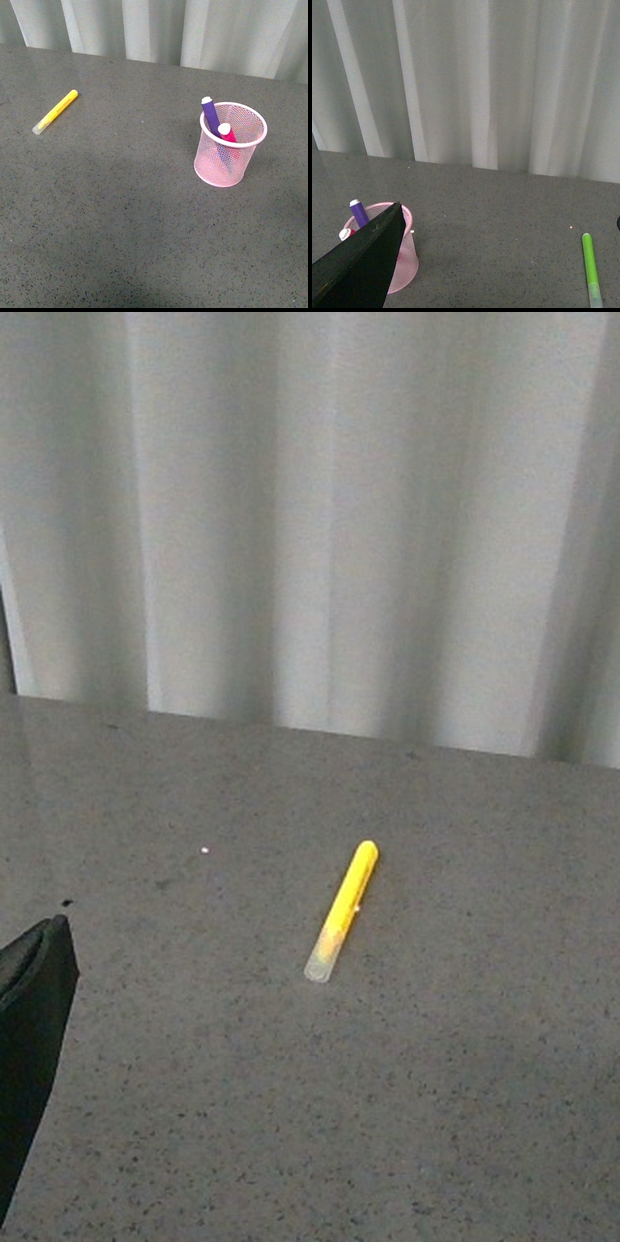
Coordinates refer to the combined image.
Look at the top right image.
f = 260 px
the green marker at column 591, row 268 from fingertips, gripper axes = 15.0cm right, then 27.5cm down, then 17.6cm forward
